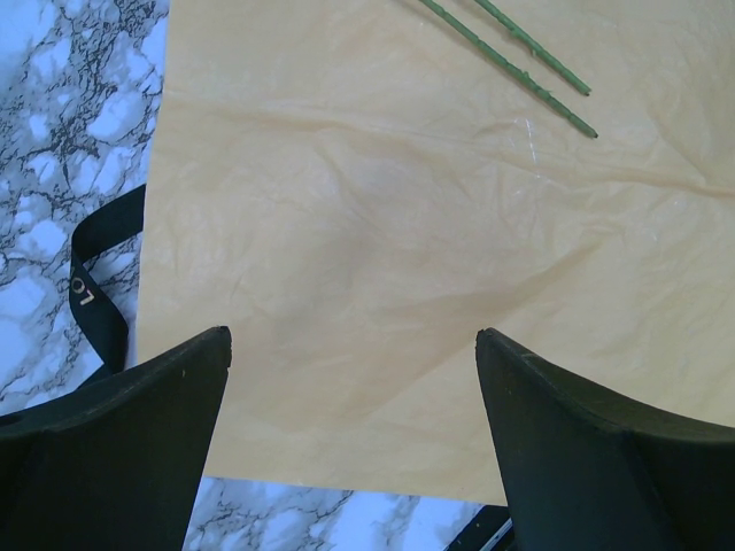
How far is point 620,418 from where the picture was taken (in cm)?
7.5

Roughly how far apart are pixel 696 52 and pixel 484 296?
207 mm

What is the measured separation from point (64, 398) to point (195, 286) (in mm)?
215

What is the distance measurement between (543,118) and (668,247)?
0.414 feet

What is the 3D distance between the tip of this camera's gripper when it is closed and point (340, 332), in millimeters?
159

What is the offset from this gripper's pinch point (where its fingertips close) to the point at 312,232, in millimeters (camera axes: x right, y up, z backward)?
(-31, 50, -144)

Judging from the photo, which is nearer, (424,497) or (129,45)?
(129,45)

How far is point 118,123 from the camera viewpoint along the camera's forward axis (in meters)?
0.276

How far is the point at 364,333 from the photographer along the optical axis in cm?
30.8

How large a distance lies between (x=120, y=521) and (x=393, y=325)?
0.232 m

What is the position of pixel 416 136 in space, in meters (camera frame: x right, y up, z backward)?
(0.029, 0.092, -0.286)

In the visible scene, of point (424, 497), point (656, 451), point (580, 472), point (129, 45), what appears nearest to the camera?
point (656, 451)

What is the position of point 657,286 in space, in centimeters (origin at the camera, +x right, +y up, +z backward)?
(20.1, -0.4, -31.2)

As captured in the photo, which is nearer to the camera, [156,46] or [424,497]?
[156,46]

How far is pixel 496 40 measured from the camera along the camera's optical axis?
278mm

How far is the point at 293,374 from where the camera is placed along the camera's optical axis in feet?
1.018

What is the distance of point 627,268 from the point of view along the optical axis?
30.9 cm

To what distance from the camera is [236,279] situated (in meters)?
0.296

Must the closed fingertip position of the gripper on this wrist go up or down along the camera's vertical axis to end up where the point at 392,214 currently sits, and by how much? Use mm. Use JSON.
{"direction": "up", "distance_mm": 62}

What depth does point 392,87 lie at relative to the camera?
0.280m

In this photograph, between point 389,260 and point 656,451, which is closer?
point 656,451

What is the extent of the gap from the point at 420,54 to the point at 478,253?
131 millimetres

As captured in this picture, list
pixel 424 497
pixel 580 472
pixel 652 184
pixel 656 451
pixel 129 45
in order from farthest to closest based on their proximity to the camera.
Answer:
pixel 424 497, pixel 652 184, pixel 129 45, pixel 580 472, pixel 656 451

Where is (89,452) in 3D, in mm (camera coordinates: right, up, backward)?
(-48, -29, -75)

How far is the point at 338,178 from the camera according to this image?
0.946ft

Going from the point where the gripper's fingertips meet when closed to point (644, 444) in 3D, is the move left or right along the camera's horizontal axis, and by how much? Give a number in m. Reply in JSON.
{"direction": "right", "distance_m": 0.043}

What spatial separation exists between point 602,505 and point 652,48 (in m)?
0.316
